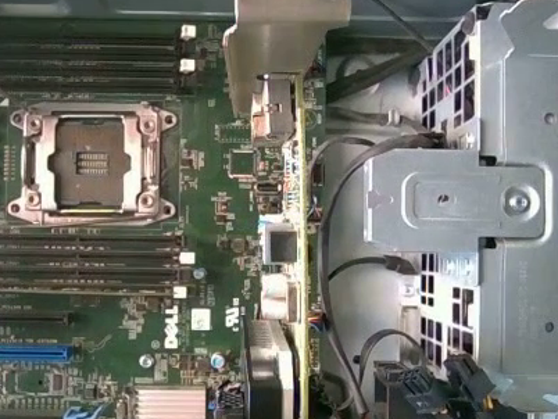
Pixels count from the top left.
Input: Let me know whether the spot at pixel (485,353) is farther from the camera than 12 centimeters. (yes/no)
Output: Yes.
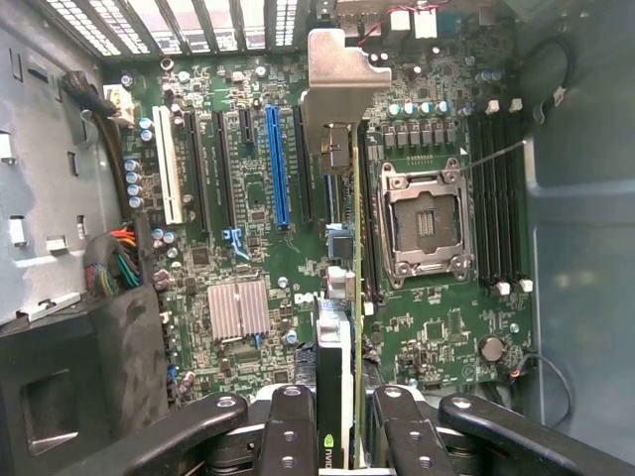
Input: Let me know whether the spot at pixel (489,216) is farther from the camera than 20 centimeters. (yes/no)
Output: Yes.
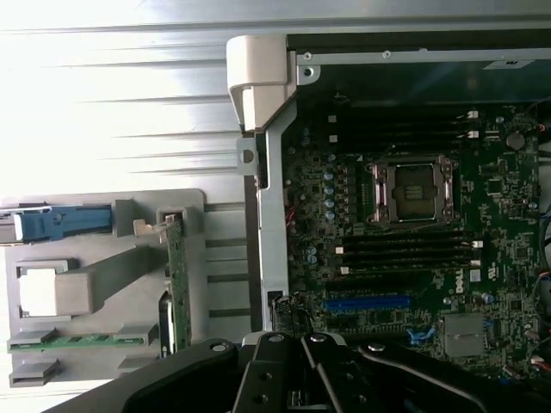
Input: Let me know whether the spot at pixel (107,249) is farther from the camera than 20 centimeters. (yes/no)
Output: Yes.
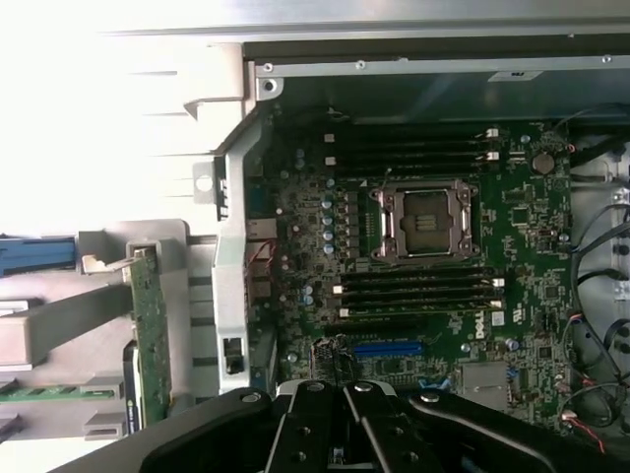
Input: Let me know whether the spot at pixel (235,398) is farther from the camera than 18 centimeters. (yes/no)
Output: No.
